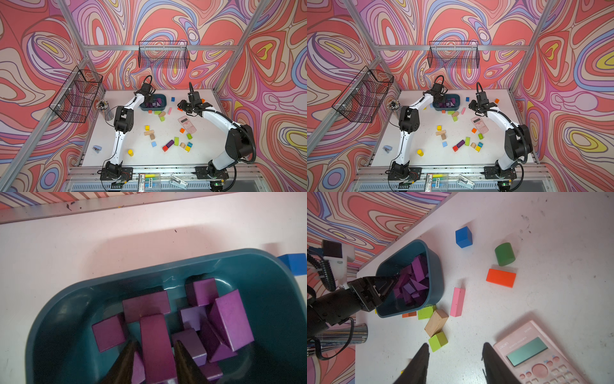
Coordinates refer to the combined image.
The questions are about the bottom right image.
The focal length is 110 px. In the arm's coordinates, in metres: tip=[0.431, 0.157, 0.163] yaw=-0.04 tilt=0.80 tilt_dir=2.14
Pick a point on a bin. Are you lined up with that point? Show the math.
Bin: pixel (435, 278)
Where the gripper would land if it went straight down: (492, 325)
Error right in the picture ≈ -0.122 m
Error up in the picture ≈ 0.100 m
Picture right, in the arm's axes = (cos(yaw), sin(yaw)) = (cos(-0.04), sin(-0.04)) = (0.999, -0.040)
Picture up, in the arm's axes = (-sin(yaw), cos(yaw)) = (0.040, 0.999)
Move = error right × picture right + error up × picture up = -0.122 × (0.999, -0.040) + 0.100 × (0.040, 0.999) = (-0.118, 0.105) m
Goal = tip + move = (0.431, 0.157) + (-0.118, 0.105) = (0.313, 0.262) m
Length of the move = √((-0.118)² + 0.105²) = 0.158 m
Lined up (within 0.02 m)? 0.158 ≥ 0.02, so no
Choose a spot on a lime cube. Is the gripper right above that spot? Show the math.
Lime cube: pixel (437, 341)
Where the gripper would land if it went straight down: (492, 325)
Error right in the picture ≈ -0.123 m
Error up in the picture ≈ -0.040 m
Picture right, in the arm's axes = (cos(yaw), sin(yaw)) = (cos(-0.04), sin(-0.04)) = (0.999, -0.040)
Picture up, in the arm's axes = (-sin(yaw), cos(yaw)) = (0.040, 0.999)
Move = error right × picture right + error up × picture up = -0.123 × (0.999, -0.040) + (-0.040) × (0.040, 0.999) = (-0.124, -0.035) m
Goal = tip + move = (0.431, 0.157) + (-0.124, -0.035) = (0.307, 0.122) m
Length of the move = √((-0.124)² + (-0.035)²) = 0.129 m
Lined up (within 0.02 m)? 0.129 ≥ 0.02, so no
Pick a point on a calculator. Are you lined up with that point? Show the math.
Calculator: pixel (531, 351)
Where the gripper would land if it went straight down: (492, 325)
Error right in the picture ≈ 0.062 m
Error up in the picture ≈ -0.032 m
Picture right, in the arm's axes = (cos(yaw), sin(yaw)) = (cos(-0.04), sin(-0.04)) = (0.999, -0.040)
Picture up, in the arm's axes = (-sin(yaw), cos(yaw)) = (0.040, 0.999)
Move = error right × picture right + error up × picture up = 0.062 × (0.999, -0.040) + (-0.032) × (0.040, 0.999) = (0.061, -0.034) m
Goal = tip + move = (0.431, 0.157) + (0.061, -0.034) = (0.492, 0.123) m
Length of the move = √(0.061² + (-0.034)²) = 0.070 m
Lined up (within 0.02 m)? 0.070 ≥ 0.02, so no
